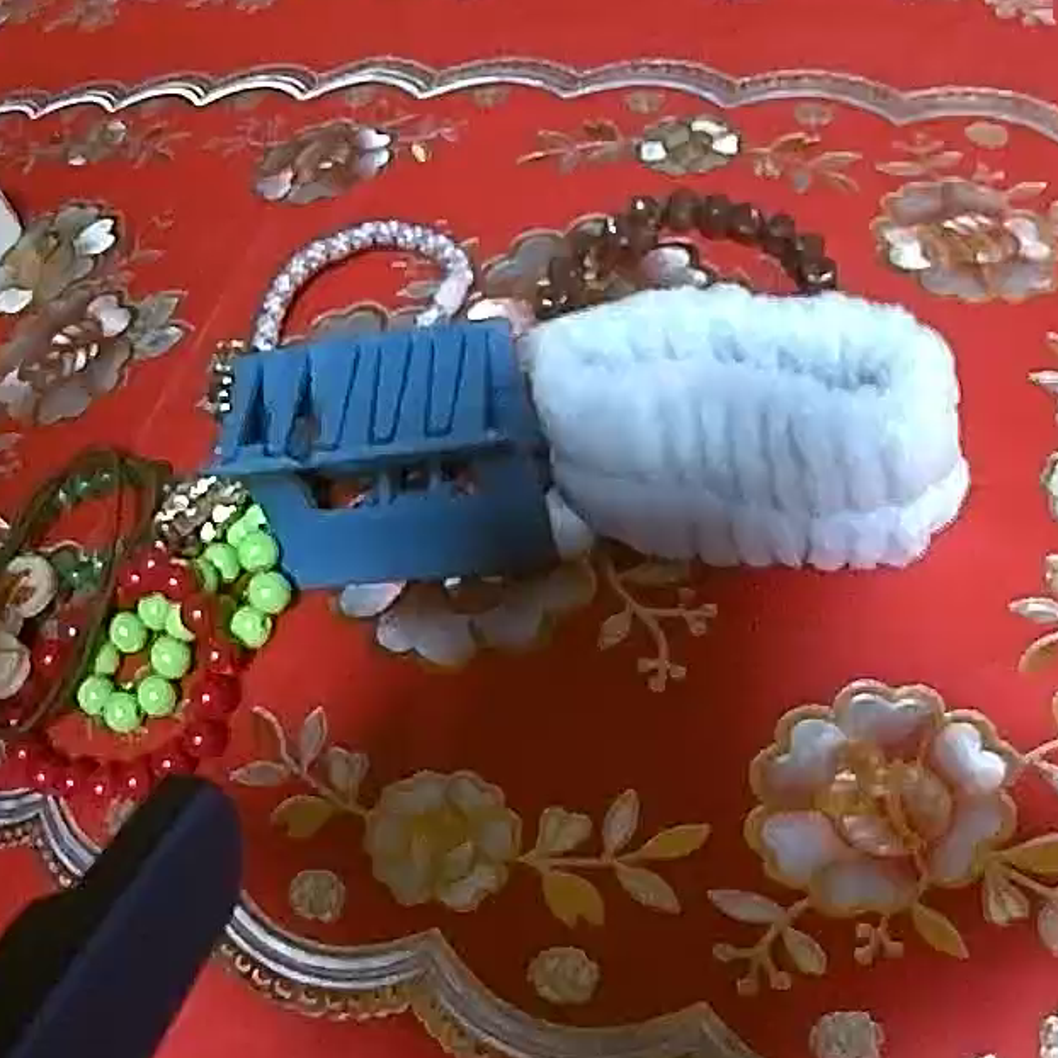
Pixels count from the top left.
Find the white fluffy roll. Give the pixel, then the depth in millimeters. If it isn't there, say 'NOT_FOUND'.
[766, 432], 185 millimeters
